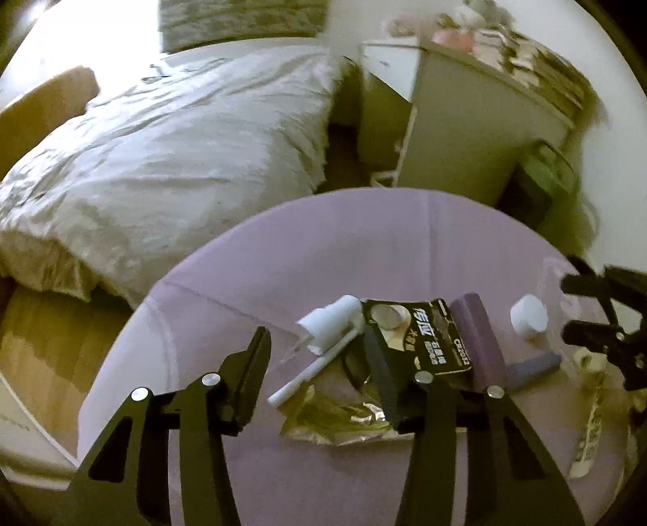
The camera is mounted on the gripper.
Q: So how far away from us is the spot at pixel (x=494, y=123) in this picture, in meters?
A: 0.476
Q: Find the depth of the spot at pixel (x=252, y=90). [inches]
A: 33.5
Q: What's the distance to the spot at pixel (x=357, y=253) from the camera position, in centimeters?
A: 18.5
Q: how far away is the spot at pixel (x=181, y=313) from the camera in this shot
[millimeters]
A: 139
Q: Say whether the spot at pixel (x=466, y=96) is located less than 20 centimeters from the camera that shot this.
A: Nope
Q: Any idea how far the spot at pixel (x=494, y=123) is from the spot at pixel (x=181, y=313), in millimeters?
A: 805
